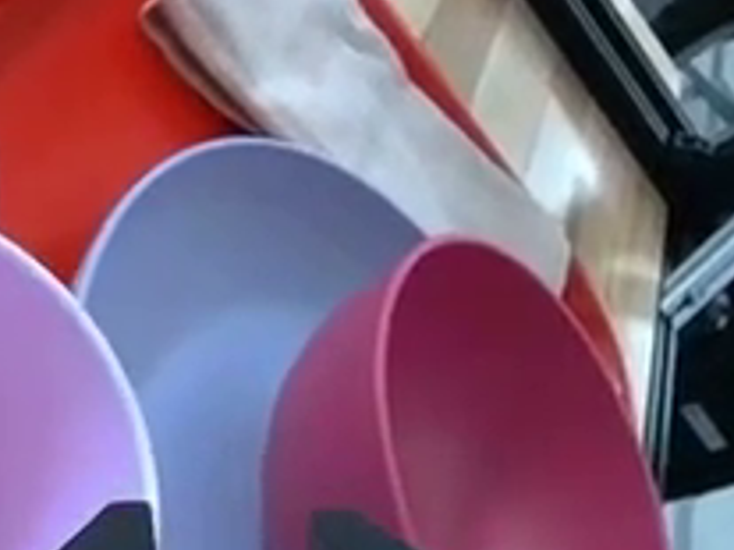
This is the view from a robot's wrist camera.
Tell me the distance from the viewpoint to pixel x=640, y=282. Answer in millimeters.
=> 730 mm.
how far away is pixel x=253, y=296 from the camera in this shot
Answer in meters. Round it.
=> 0.39 m or so.
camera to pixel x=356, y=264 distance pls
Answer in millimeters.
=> It's 428 mm away.
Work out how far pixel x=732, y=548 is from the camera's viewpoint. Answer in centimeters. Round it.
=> Pixel x=732, y=548 sits about 329 cm away.
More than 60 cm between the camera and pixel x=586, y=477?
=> Nope.
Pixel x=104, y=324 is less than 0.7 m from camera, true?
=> Yep.
